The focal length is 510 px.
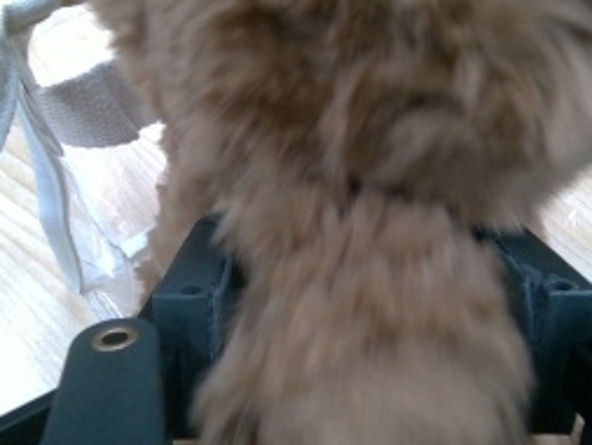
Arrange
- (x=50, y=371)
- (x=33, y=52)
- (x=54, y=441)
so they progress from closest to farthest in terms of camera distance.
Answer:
(x=54, y=441)
(x=50, y=371)
(x=33, y=52)

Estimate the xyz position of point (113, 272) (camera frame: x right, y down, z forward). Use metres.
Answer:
(-0.102, 0.028, 0.290)

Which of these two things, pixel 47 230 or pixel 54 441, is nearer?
pixel 54 441

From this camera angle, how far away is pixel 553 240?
334 millimetres

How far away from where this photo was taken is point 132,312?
0.283 m

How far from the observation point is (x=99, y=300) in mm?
285

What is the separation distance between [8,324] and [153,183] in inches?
4.34

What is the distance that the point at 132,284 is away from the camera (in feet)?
0.949

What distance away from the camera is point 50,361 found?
269mm

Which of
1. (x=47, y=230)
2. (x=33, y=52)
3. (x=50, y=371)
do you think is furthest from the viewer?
(x=33, y=52)

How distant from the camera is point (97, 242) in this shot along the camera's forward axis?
29.5 centimetres

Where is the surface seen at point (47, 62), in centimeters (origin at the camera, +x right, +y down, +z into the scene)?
(-17.0, -11.0, 35.1)

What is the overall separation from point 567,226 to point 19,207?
0.351 m

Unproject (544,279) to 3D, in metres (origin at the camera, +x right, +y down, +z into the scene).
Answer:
(0.036, 0.008, 0.074)

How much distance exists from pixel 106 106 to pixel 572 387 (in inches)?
4.94

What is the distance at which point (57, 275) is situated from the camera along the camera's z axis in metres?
0.289

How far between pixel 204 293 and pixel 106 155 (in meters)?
0.279

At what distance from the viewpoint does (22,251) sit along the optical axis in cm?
29.3

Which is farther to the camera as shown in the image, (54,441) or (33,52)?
(33,52)

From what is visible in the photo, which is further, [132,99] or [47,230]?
[47,230]

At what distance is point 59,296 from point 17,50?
0.671 ft

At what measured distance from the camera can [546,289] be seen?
2.82 inches
